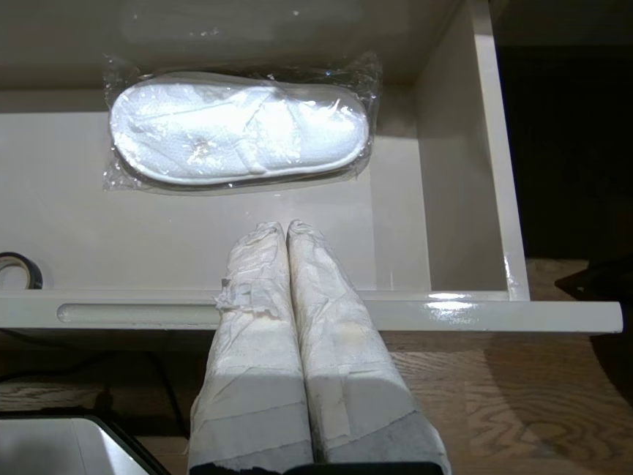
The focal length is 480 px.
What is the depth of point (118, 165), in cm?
52.9
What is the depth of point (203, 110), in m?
0.50
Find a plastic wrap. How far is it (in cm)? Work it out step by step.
Pixel: (224, 129)
Endpoints: (110, 126), (375, 121)
Apparent size = sqrt((375 - 110)^2 + (126 - 121)^2) = 265 px
True size ≈ 28.4 cm
Distance = focal length * true size / apparent size = 480 * 28.4 / 265 = 51.4 cm
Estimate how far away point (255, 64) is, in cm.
51.1
